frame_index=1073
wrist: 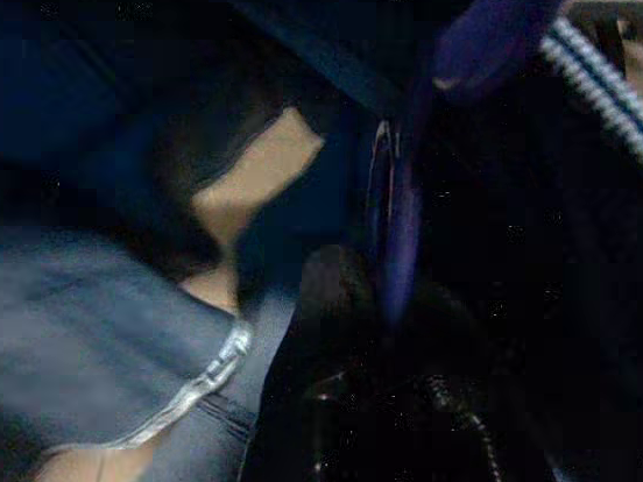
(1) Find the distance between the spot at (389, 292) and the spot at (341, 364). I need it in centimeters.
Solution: 1.4 cm
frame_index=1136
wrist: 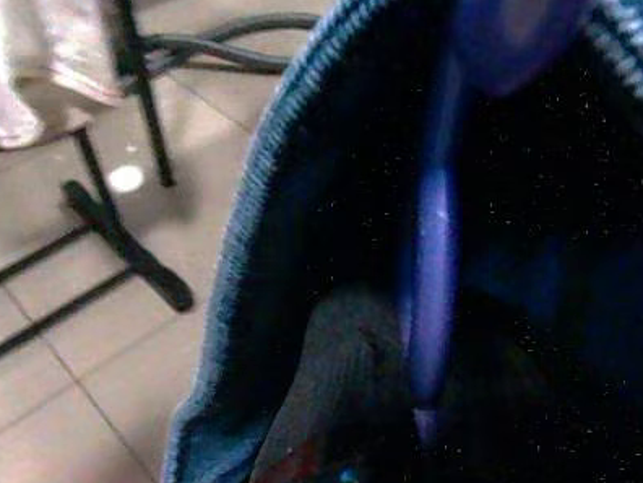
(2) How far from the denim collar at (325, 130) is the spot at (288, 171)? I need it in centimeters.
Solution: 0.6 cm
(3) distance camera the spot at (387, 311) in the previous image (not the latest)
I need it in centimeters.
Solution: 6.7 cm
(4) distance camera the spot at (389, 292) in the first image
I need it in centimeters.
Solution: 6.8 cm
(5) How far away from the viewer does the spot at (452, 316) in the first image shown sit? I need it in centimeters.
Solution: 6.6 cm
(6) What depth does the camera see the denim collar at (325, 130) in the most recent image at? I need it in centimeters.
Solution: 7.0 cm
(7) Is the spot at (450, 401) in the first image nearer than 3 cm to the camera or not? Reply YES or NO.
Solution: NO
